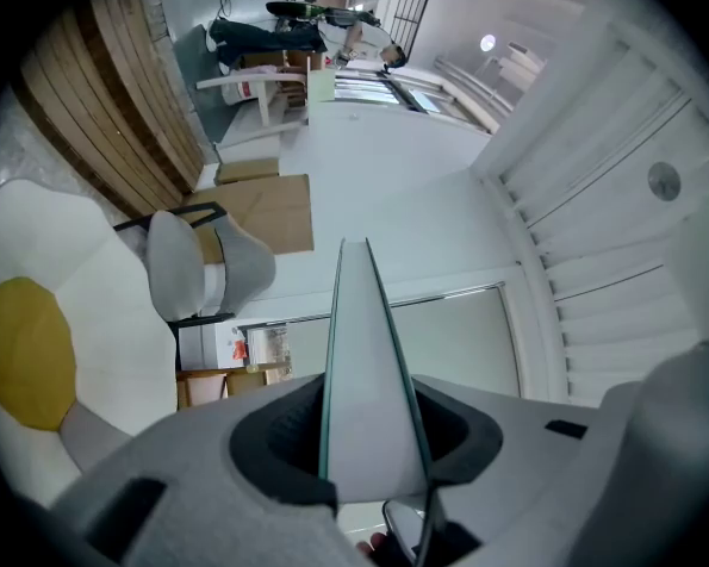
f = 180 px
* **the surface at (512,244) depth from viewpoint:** 129.6 cm.
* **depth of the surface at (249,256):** 90.2 cm.
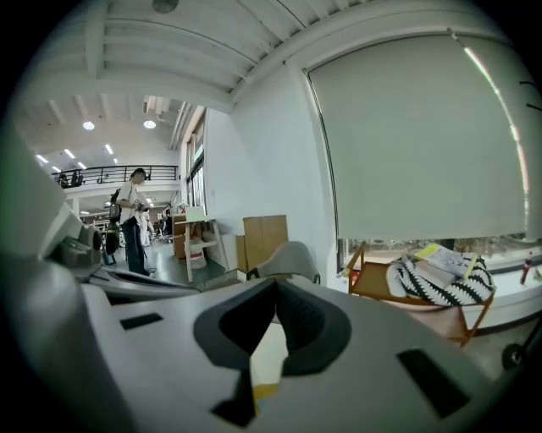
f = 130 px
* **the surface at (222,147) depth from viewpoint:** 188.0 cm.
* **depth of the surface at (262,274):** 97.3 cm.
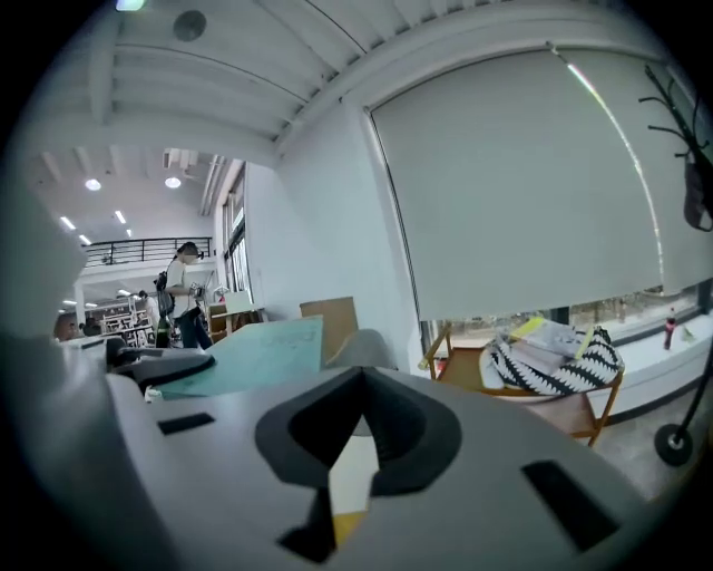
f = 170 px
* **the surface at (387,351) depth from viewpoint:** 98.2 cm.
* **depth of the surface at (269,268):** 196.5 cm.
